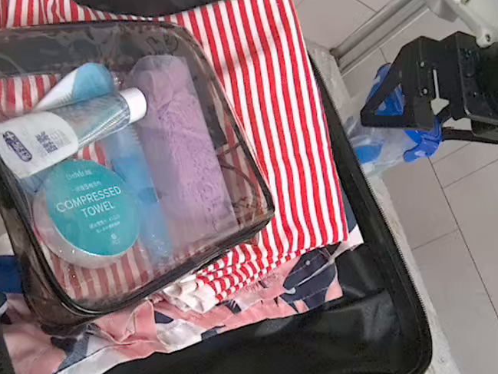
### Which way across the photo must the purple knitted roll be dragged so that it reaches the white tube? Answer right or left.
left

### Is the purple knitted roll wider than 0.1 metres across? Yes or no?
no

